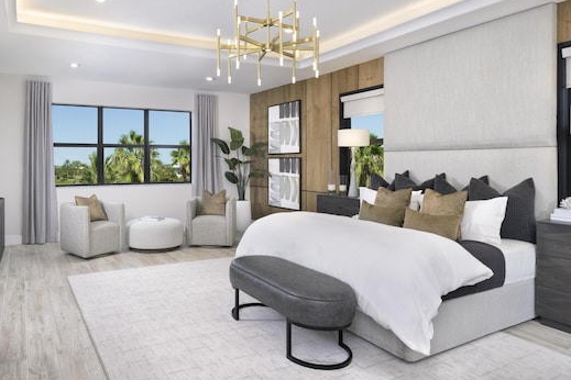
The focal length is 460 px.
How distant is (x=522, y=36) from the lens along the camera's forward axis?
12.6 feet

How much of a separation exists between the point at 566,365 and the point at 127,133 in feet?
23.2

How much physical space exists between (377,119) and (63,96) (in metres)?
4.75

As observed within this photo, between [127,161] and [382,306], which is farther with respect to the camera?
[127,161]

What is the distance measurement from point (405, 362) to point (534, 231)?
1.66 meters

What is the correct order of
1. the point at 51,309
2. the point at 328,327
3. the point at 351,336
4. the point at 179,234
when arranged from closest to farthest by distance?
1. the point at 328,327
2. the point at 351,336
3. the point at 51,309
4. the point at 179,234

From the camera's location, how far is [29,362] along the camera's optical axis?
279 cm

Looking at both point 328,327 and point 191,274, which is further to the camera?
point 191,274

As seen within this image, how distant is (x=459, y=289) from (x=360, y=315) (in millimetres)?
664

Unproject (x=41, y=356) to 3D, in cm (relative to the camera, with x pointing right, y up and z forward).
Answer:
(-153, -104, 289)

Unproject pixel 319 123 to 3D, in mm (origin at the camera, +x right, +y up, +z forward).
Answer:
(498, 971, 6614)

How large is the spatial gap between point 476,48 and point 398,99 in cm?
108

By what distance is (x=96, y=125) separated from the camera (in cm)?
743

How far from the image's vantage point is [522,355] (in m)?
2.90

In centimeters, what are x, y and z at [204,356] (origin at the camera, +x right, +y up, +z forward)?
(-51, -104, 289)

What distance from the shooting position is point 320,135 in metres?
6.60

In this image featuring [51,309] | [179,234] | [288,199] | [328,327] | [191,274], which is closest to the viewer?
[328,327]

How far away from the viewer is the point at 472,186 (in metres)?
3.97

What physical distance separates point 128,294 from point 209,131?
441cm

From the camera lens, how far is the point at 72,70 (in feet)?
20.9

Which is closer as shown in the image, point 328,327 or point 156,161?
point 328,327

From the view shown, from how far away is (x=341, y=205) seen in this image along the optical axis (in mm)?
5509

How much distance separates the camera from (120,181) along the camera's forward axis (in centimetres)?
777
